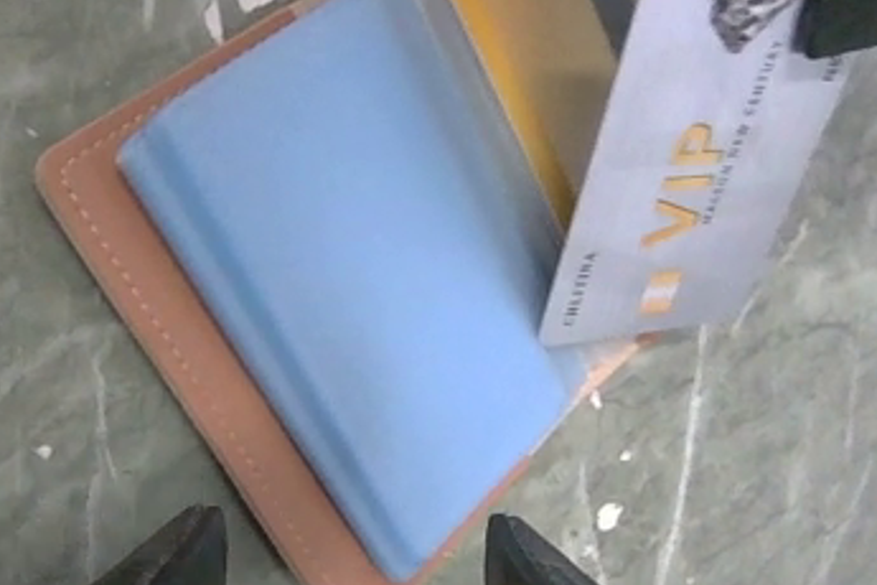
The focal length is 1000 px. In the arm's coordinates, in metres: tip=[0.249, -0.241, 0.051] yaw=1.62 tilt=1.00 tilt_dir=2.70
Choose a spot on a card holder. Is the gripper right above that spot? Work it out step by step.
Card holder: at (319, 220)
Going straight down, the gripper lands at: (260, 512)
Gap right in the image ≈ 0.011 m
Gap up in the image ≈ 0.052 m
Image right, in the arm's axes = (cos(yaw), sin(yaw)) = (cos(1.62), sin(1.62)) = (-0.049, 0.999)
Image up, in the arm's axes = (-sin(yaw), cos(yaw)) = (-0.999, -0.049)
Move = gap right × image right + gap up × image up = 0.011 × (-0.049, 0.999) + 0.052 × (-0.999, -0.049) = (-0.052, 0.008) m
Goal = tip + move = (0.249, -0.241) + (-0.052, 0.008) = (0.197, -0.233) m
Length of the move = √((-0.052)² + 0.008²) = 0.053 m
Lined up (within 0.02 m)? 0.053 ≥ 0.02, so no
